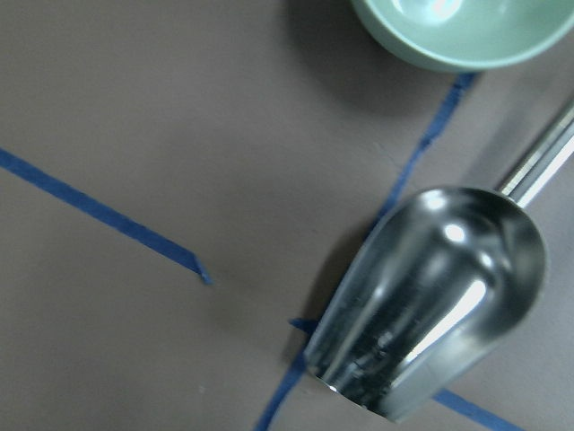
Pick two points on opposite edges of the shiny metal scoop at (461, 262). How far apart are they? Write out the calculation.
True span ≈ 9.0 cm
Edge pixels: (410, 197), (512, 328)
Span in the image = √((512 - 410)² + (328 - 197)²) = 166 px
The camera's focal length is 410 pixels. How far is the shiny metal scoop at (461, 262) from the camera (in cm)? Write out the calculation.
Distance from the camera = focal length × true span / span in the image = 410 × 9.0 / 166 = 22.2 cm
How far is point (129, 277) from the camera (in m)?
0.25
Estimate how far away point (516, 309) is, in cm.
22.5
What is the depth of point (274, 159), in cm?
25.7
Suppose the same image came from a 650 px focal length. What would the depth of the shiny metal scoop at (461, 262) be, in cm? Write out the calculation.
Distance from the camera = focal length × true span / span in the image = 650 × 9.0 / 166 = 35.2 cm
